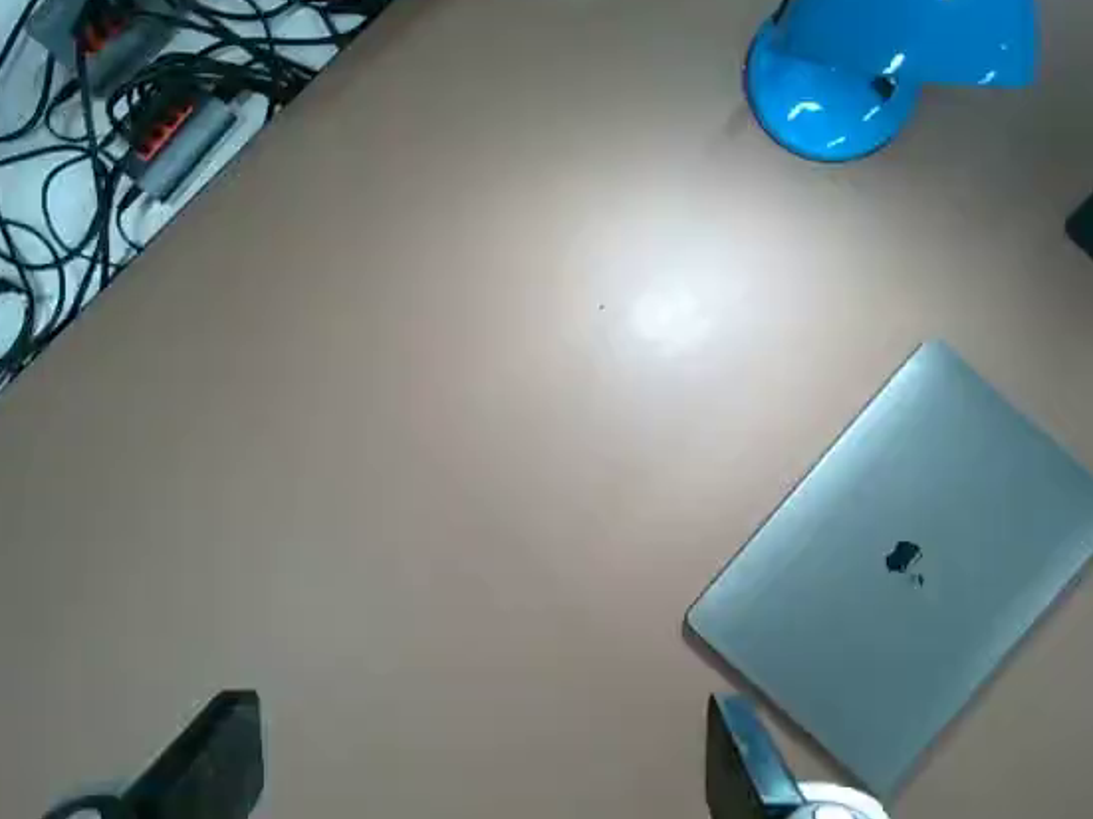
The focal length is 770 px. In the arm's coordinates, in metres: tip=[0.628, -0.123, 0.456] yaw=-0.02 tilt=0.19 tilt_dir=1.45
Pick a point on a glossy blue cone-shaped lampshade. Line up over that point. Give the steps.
Glossy blue cone-shaped lampshade: at (889, 18)
Going straight down, the gripper lands at: (518, 554)
Gap right in the picture ≈ 0.159 m
Gap up in the picture ≈ 0.240 m
Picture right, in the arm's axes = (cos(yaw), sin(yaw)) = (cos(-0.02), sin(-0.02)) = (1.000, -0.020)
Picture up, in the arm's axes = (-sin(yaw), cos(yaw)) = (0.020, 1.000)
Move = gap right × picture right + gap up × picture up = 0.159 × (1.000, -0.020) + 0.240 × (0.020, 1.000) = (0.164, 0.237) m
Goal = tip + move = (0.628, -0.123) + (0.164, 0.237) = (0.792, 0.114) m
Length of the move = √(0.164² + 0.237²) = 0.288 m
Already lined up (within 0.02 m)? 0.288 ≥ 0.02, so no
